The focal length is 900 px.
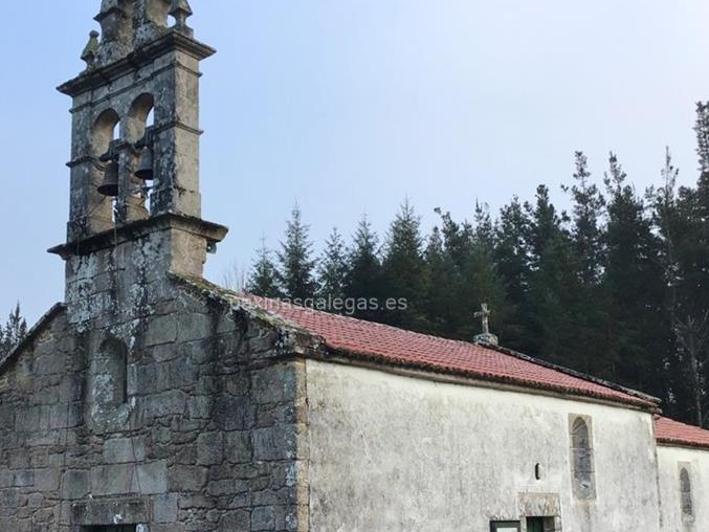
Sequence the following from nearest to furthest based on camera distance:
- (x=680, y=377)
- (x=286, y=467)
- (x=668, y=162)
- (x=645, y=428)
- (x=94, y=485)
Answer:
(x=286, y=467) → (x=94, y=485) → (x=645, y=428) → (x=680, y=377) → (x=668, y=162)

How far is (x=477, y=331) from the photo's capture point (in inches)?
1256

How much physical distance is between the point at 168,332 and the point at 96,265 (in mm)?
1762

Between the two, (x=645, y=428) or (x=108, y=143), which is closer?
(x=108, y=143)

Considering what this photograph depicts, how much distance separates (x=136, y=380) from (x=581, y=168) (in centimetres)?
4171

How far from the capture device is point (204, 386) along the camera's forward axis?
1006cm

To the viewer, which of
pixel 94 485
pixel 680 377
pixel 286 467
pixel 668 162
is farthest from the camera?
pixel 668 162

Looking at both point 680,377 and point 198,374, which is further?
point 680,377

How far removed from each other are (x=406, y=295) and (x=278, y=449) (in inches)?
891

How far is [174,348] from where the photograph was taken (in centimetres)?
1048

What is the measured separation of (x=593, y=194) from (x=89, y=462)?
40001 mm

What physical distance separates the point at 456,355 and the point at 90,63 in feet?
22.6

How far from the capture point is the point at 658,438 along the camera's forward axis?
64.7 ft

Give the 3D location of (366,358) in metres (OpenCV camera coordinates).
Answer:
(0.13, 1.05, 10.22)

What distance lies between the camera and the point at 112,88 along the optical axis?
1210cm

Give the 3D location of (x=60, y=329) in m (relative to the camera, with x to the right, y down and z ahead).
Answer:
(-3.94, 0.85, 11.89)

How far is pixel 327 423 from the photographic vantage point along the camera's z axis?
961 centimetres

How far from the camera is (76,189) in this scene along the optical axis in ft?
39.9

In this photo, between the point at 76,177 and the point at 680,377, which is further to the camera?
the point at 680,377

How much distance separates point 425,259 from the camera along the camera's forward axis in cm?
3446

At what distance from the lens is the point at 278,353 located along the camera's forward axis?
9453 millimetres

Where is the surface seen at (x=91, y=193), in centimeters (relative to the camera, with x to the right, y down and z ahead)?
(-355, -98, 1208)

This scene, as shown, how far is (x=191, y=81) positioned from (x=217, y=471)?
494 centimetres
